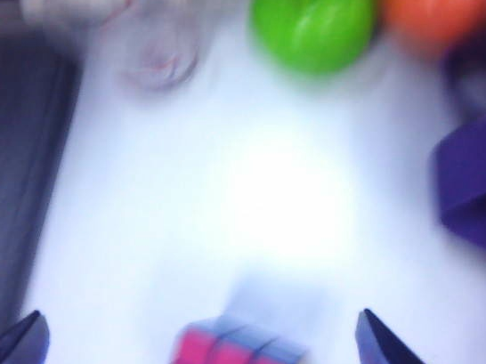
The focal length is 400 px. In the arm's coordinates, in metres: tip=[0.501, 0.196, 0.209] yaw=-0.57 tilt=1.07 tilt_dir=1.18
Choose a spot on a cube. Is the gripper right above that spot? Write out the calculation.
Cube: pixel (240, 351)
Where the gripper would land: (315, 355)
Offset right in the image ≈ -0.027 m
Offset up in the image ≈ -0.002 m
Image right, in the arm's axes = (cos(yaw), sin(yaw)) = (cos(-0.57), sin(-0.57)) = (0.842, -0.540)
Image up, in the arm's axes = (-sin(yaw), cos(yaw)) = (0.540, 0.842)
Move = offset right × image right + offset up × image up = -0.027 × (0.842, -0.540) + (-0.002) × (0.540, 0.842) = (-0.024, 0.013) m
Target = tip + move = (0.501, 0.196) + (-0.024, 0.013) = (0.477, 0.209) m
Distance to move = √((-0.024)² + 0.013²) = 0.027 m
Lined up (within 0.02 m)? 0.027 ≥ 0.02, so no
